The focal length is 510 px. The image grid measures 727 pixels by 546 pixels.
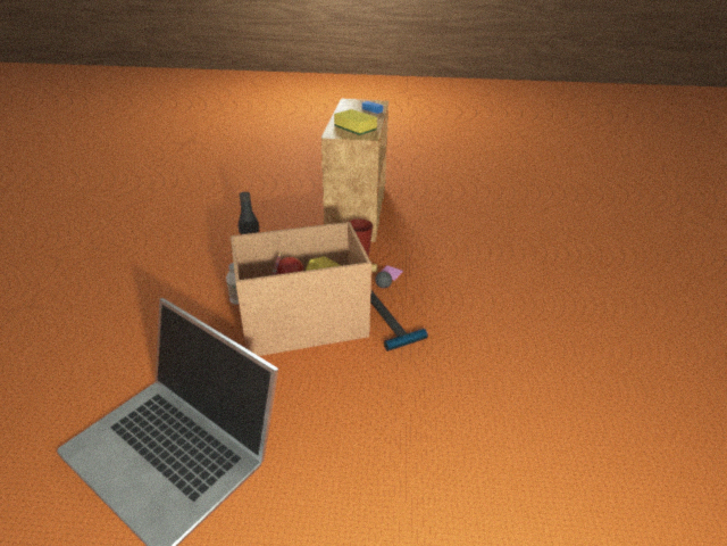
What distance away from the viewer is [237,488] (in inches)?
36.58

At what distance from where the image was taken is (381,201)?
1.853m

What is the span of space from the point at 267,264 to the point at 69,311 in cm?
54.2

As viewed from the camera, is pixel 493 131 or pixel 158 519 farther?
pixel 493 131

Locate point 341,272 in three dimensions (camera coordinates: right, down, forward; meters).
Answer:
(-0.050, -0.001, 1.140)

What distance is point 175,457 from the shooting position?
3.170 ft

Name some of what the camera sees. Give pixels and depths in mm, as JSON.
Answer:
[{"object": "hammer", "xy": [395, 328], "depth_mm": 1268}, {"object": "laptop", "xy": [180, 432], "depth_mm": 1012}, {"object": "sponge", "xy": [356, 122], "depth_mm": 1485}]

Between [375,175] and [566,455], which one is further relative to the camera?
[375,175]

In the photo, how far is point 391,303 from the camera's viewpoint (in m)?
1.388

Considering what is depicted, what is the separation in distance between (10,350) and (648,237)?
1.887 m

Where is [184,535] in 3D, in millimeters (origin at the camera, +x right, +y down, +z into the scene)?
(-298, 436, 847)

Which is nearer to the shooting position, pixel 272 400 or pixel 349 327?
pixel 272 400

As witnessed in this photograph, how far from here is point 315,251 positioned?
4.336ft

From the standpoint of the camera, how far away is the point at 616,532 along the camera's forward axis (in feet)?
2.863

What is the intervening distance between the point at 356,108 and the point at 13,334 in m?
1.189

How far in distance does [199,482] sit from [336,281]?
1.603 feet

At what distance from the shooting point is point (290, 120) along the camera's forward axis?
2.644 metres

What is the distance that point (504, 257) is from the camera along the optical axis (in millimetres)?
1587
